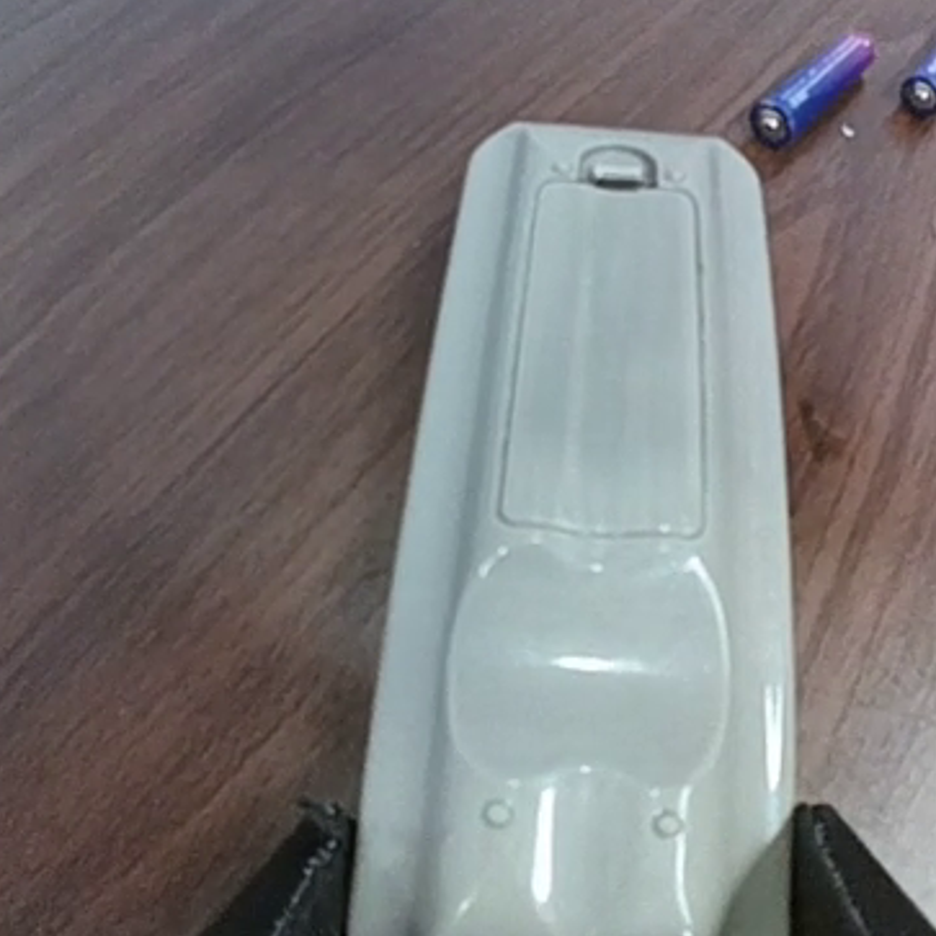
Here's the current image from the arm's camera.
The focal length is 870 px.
Input: For the TCP to reach the battery at pixel <805, 96>, what translation is needed in the TCP frame in inches?
Output: Right: 1.9 in / up: 3.0 in / forward: 4.5 in.
